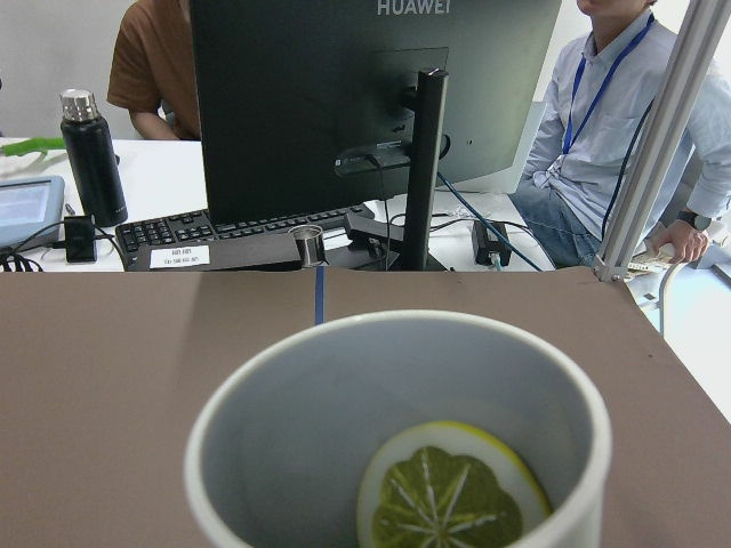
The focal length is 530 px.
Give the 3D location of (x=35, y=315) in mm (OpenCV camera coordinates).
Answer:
(-370, 49, 589)

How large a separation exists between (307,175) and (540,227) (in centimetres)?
85.3

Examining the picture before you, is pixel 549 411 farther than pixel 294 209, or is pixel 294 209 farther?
pixel 294 209

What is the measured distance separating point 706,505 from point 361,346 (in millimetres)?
447

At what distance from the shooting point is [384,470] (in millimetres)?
148

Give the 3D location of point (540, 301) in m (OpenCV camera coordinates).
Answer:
(0.219, 0.038, 0.660)

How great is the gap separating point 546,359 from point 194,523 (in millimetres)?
370

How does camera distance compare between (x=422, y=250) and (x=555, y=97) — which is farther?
(x=555, y=97)

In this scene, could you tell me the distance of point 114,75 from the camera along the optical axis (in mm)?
1496

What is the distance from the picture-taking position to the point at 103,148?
0.876 meters

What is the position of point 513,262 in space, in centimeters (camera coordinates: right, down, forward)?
(25.4, -1.7, 90.6)

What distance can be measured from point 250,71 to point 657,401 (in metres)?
0.566

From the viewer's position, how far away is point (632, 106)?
3.897ft

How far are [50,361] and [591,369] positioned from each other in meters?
0.563

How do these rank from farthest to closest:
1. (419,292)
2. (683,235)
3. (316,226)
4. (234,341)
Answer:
(683,235) > (316,226) > (419,292) > (234,341)

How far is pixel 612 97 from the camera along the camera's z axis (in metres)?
1.224

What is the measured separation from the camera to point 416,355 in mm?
147

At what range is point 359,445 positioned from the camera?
0.501ft

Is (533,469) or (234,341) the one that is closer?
(533,469)

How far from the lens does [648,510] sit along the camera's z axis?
43.3cm

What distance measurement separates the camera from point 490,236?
3.009 feet

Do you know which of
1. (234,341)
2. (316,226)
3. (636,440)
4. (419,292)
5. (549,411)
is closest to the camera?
(549,411)

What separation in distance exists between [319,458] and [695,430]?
0.494 metres
